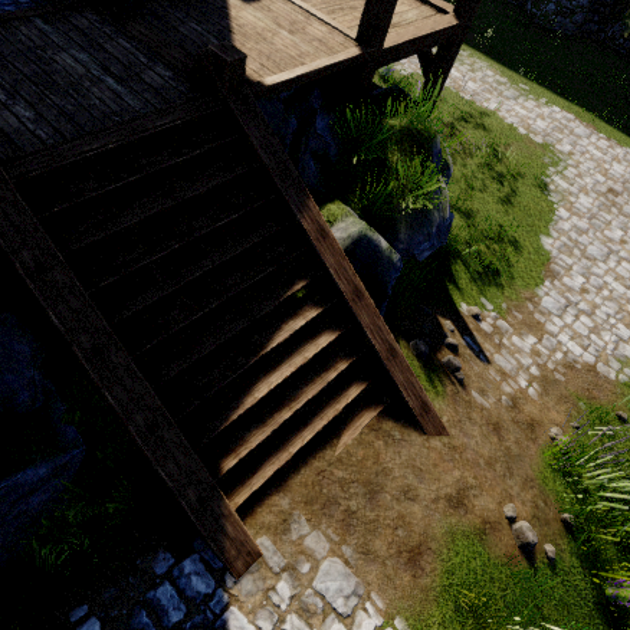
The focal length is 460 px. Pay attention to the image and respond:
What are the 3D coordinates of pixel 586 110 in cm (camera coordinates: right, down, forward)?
(970, -736, 1757)

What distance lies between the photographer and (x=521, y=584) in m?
5.62

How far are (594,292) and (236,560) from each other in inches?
417

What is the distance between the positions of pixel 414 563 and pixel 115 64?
6963mm

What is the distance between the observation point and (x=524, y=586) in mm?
5720

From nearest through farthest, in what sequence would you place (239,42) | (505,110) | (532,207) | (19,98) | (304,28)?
1. (19,98)
2. (239,42)
3. (304,28)
4. (532,207)
5. (505,110)

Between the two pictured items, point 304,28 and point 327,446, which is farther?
point 304,28

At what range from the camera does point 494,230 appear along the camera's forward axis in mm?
11405

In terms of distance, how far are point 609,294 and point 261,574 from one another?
1073 centimetres

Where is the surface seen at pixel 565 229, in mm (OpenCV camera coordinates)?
(6595, -2244, 12767)

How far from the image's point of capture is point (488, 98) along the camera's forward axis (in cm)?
1658

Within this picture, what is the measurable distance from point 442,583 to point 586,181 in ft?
43.9

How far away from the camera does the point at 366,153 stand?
7.39 metres

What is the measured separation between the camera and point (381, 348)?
20.0 feet

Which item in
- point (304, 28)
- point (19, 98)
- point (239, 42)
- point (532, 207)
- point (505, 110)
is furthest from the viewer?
point (505, 110)

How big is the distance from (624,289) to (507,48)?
12849 millimetres

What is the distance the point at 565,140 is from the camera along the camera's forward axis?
1579 centimetres

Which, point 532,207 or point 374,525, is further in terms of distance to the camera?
point 532,207

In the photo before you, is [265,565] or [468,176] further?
[468,176]

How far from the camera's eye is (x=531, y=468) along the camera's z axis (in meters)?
7.19

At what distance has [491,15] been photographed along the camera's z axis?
2171cm

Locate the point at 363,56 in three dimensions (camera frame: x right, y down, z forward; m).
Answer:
(0.71, -3.96, 7.29)

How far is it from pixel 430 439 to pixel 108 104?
18.9 feet
